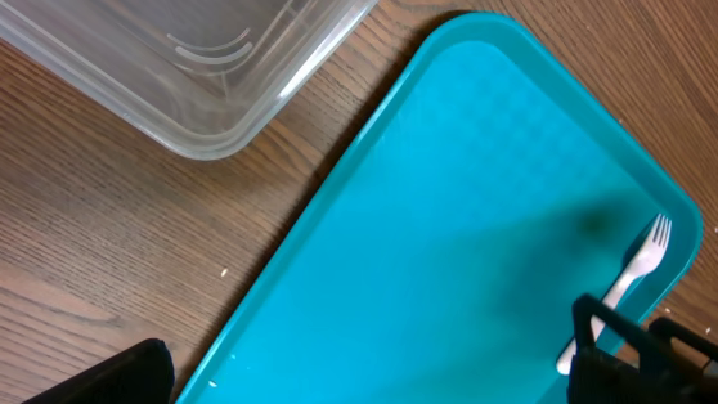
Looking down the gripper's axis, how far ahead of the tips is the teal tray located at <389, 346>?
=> 0.17 meters in the pointing direction.
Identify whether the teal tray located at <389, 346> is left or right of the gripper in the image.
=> Right, that's it.
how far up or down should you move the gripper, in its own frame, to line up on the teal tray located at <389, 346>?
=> Go 0.16 meters down.
